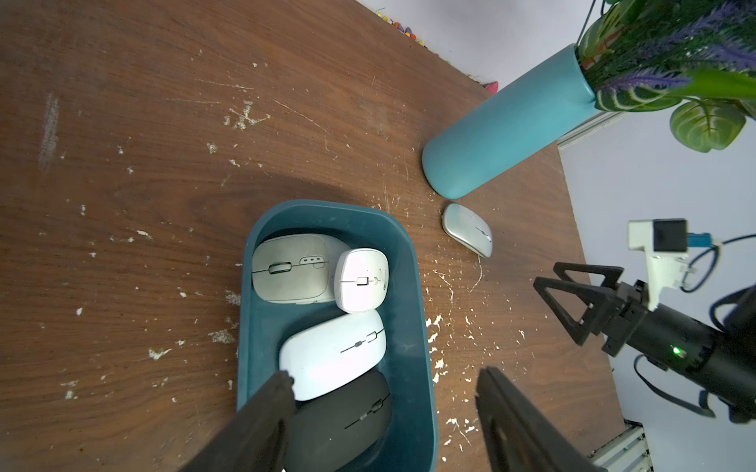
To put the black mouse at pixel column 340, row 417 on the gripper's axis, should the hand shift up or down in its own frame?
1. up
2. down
2.
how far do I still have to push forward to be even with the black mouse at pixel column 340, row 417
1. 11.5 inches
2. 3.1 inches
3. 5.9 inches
2.
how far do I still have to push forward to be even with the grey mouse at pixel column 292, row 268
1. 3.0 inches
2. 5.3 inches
2.
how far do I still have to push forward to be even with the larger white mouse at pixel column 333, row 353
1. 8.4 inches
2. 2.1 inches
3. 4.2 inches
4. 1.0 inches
3.
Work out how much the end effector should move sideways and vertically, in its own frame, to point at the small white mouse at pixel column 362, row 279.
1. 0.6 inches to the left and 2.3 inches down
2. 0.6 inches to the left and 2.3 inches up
1.
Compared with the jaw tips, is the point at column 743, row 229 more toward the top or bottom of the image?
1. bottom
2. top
2.
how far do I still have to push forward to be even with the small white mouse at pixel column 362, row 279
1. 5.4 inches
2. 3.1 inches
1.
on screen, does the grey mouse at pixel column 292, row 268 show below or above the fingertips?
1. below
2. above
2.
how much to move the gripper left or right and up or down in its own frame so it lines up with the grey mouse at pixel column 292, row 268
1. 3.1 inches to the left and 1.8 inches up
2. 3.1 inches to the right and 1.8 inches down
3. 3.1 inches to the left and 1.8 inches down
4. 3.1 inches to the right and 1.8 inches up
3.
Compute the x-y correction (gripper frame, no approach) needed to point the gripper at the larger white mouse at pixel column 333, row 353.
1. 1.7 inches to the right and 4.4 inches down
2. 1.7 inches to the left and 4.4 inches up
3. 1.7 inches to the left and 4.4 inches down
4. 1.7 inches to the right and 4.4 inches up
3.
